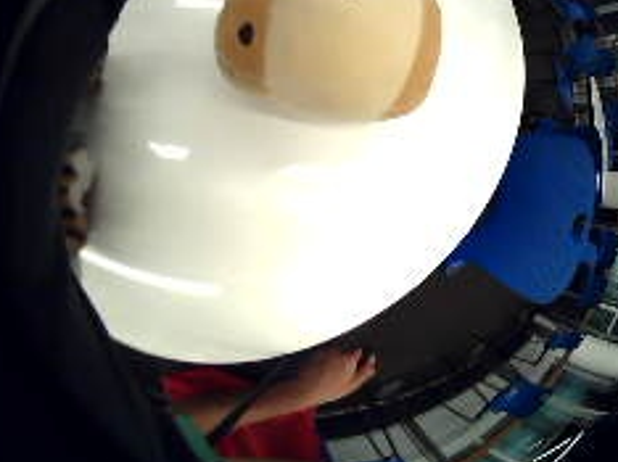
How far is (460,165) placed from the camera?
0.159 meters

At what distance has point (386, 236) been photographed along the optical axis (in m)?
0.163

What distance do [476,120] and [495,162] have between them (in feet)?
0.214

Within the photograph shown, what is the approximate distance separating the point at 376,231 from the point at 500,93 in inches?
10.39

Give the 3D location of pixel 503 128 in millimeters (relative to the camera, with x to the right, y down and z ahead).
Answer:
(253, -126, 158)

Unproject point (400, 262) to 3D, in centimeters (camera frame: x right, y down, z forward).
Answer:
(8.2, 3.2, 17.3)

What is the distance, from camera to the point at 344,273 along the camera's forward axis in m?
0.165

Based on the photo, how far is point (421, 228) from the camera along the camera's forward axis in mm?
167

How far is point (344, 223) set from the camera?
154 millimetres

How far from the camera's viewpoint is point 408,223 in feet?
0.534

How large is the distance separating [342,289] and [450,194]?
0.140 m

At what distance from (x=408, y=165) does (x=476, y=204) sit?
116 mm

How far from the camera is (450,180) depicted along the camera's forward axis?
0.161m

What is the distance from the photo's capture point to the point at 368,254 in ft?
0.538

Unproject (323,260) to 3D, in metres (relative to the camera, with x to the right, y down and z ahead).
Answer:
(0.011, 0.023, 0.160)

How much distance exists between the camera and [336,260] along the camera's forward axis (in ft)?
0.529
